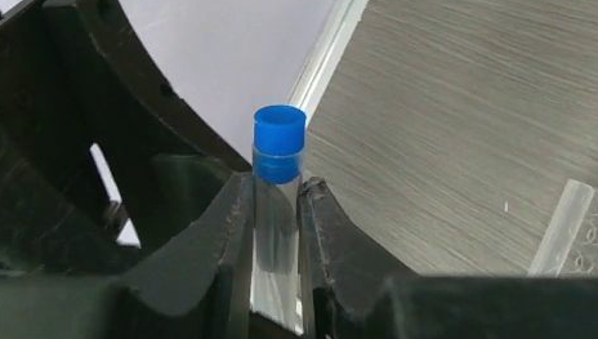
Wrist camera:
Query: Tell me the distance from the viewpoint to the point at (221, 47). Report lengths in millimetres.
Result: 570 millimetres.
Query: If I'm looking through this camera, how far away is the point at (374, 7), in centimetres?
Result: 53.4 centimetres.
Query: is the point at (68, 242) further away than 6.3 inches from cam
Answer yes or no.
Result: No.
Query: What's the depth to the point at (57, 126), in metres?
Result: 0.158 metres.
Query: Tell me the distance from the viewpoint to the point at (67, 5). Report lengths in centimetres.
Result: 14.5 centimetres.
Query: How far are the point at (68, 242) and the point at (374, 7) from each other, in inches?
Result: 18.1 inches.
